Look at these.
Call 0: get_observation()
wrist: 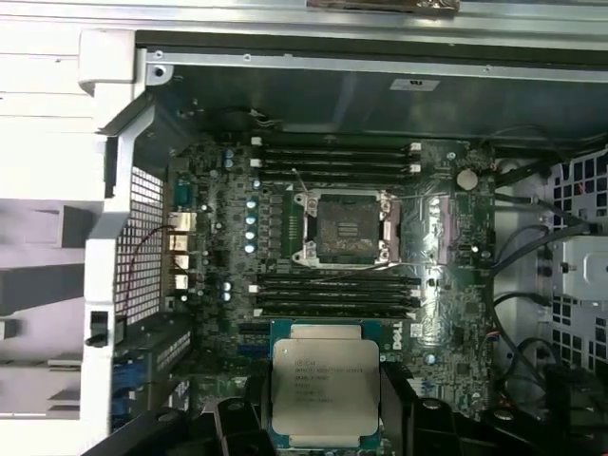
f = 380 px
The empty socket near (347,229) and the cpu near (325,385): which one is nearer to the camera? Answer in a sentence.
The cpu is nearer the lens.
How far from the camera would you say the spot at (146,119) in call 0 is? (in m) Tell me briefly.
Looks like 0.225 metres.
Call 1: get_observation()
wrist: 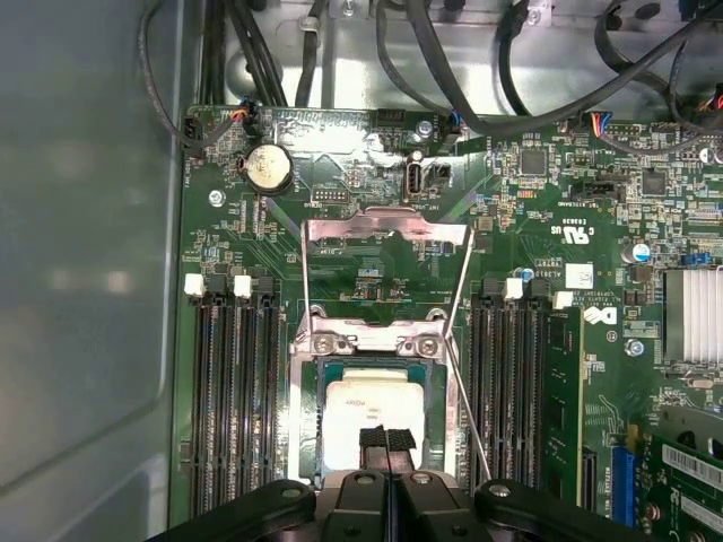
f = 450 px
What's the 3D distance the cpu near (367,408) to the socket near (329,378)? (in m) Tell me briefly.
Roughly 0.021 metres.
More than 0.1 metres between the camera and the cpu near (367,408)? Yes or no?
Yes.
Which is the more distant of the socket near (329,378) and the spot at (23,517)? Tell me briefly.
The socket near (329,378).
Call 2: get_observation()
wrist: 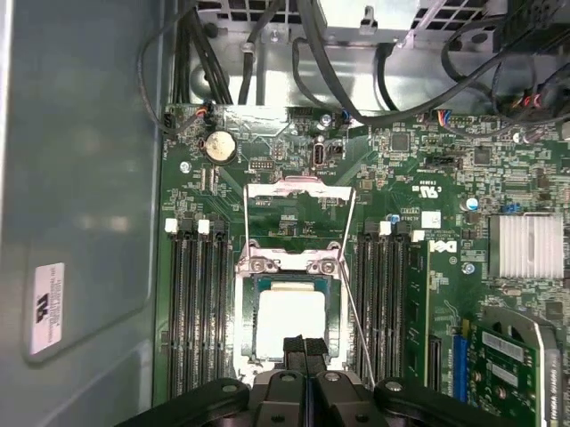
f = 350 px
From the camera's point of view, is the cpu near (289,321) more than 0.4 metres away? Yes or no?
No.
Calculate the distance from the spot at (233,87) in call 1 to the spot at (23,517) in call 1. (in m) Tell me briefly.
~0.195 metres
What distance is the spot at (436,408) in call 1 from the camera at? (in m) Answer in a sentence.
I'd estimate 0.203 metres.
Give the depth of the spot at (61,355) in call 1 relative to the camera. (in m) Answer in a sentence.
The spot at (61,355) in call 1 sits about 0.128 metres away.
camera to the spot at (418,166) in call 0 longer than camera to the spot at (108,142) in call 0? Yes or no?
Yes.
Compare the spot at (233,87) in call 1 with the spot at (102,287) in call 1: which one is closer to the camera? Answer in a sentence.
The spot at (102,287) in call 1 is closer.
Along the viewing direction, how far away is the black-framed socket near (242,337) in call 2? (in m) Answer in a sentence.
The depth is 0.237 metres.
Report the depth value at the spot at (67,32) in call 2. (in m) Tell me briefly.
Maybe 0.134 metres.
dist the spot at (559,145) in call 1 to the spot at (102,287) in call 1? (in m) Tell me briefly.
Best guess: 0.204 metres.
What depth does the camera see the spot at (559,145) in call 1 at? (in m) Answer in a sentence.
The spot at (559,145) in call 1 sits about 0.213 metres away.
